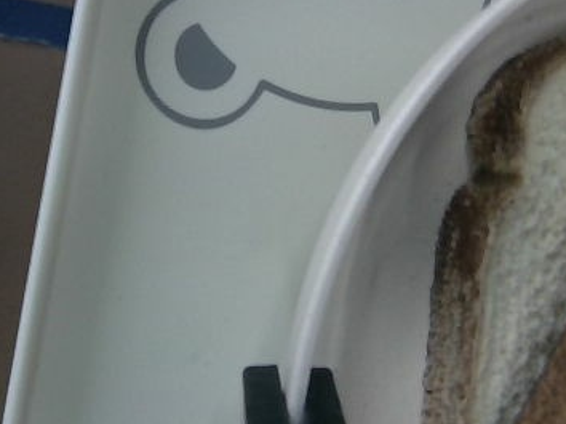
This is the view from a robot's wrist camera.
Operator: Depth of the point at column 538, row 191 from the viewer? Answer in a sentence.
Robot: The point at column 538, row 191 is at a depth of 7.2 in.
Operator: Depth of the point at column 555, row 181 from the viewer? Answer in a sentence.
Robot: The point at column 555, row 181 is at a depth of 7.1 in.
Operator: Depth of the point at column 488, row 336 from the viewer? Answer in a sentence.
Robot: The point at column 488, row 336 is at a depth of 7.3 in.
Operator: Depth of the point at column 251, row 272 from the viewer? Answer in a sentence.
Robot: The point at column 251, row 272 is at a depth of 8.1 in.
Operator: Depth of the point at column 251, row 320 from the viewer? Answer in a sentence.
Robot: The point at column 251, row 320 is at a depth of 8.3 in.
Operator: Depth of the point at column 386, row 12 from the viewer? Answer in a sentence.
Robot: The point at column 386, row 12 is at a depth of 8.2 in.
